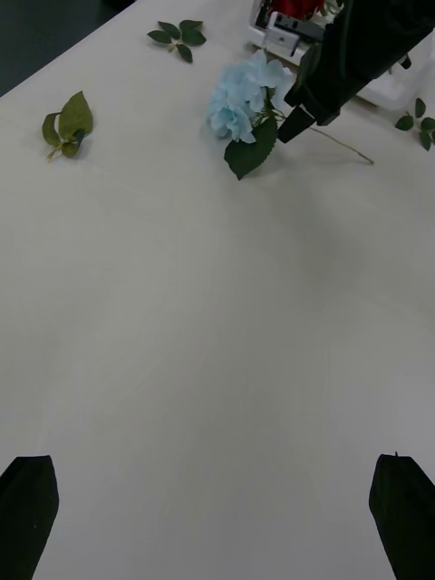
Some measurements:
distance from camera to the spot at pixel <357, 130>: 67.4 centimeters
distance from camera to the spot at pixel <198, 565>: 29.7 centimeters
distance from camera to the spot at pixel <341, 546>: 33.2 centimeters
